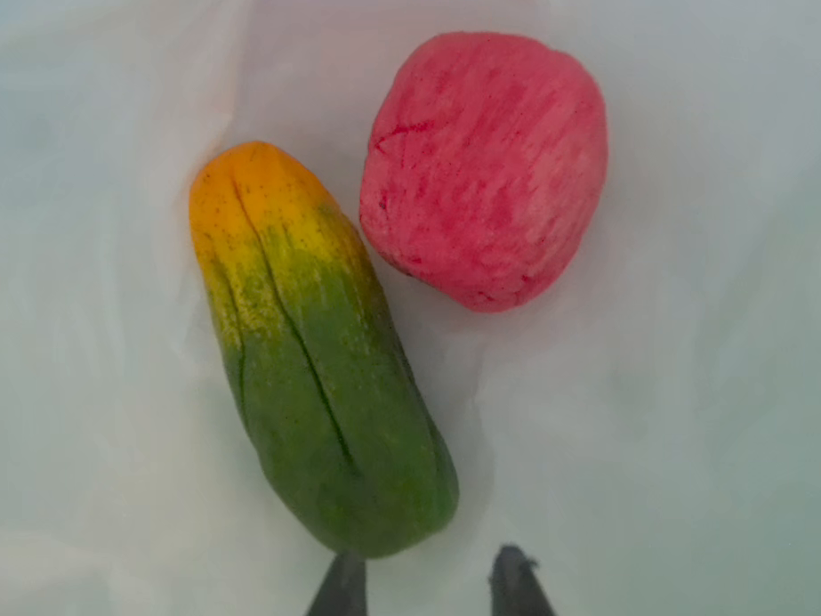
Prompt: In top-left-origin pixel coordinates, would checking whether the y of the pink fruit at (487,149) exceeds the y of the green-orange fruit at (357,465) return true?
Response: no

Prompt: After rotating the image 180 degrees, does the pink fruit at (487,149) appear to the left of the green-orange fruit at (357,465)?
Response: yes

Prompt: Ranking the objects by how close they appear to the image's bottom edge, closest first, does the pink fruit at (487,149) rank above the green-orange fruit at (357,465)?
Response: no

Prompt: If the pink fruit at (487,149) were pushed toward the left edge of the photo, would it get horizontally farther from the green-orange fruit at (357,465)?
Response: no

